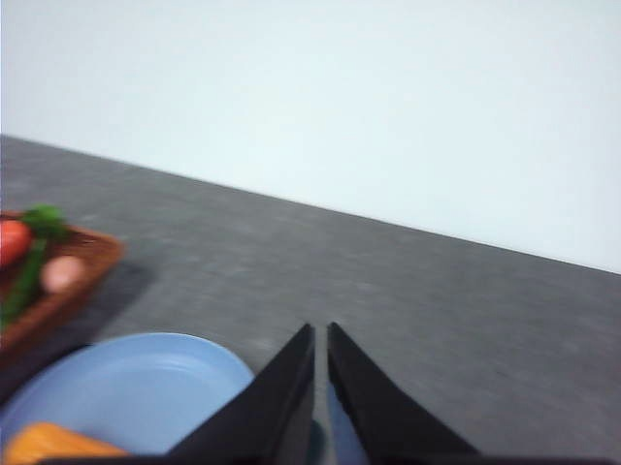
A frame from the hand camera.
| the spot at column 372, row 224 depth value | 73.1 centimetres |
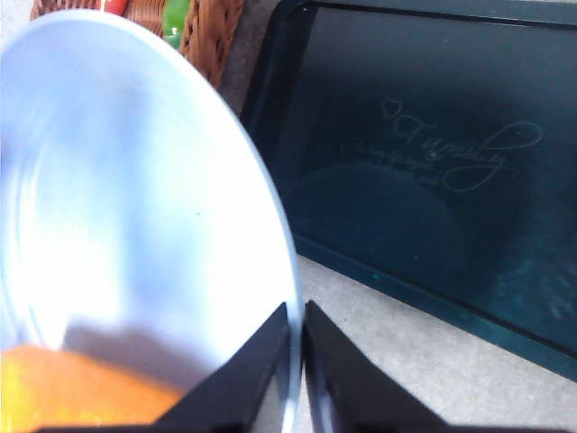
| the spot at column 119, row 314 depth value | 17.9 centimetres |
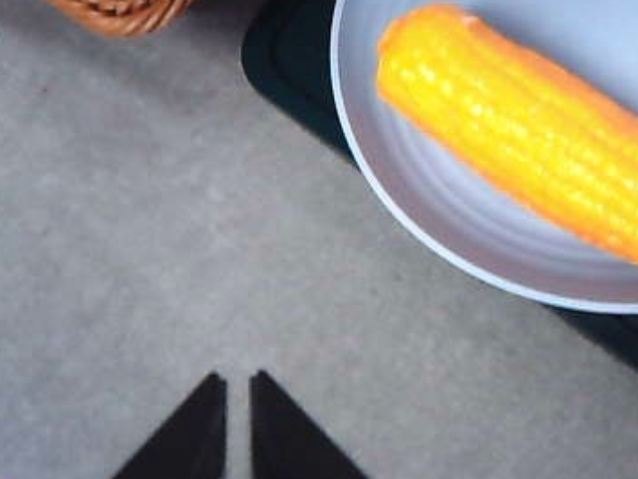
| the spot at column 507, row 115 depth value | 28.0 centimetres |
